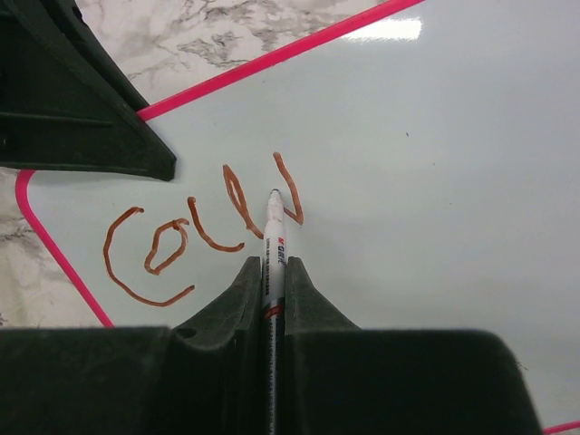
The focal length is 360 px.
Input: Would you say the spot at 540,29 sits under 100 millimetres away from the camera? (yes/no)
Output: no
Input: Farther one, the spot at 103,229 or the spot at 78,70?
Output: the spot at 103,229
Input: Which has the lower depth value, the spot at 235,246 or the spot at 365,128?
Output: the spot at 365,128
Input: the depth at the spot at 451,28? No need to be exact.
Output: roughly 151 millimetres
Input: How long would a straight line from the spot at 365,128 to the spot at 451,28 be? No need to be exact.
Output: roughly 54 millimetres
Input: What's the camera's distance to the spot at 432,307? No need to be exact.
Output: roughly 207 millimetres
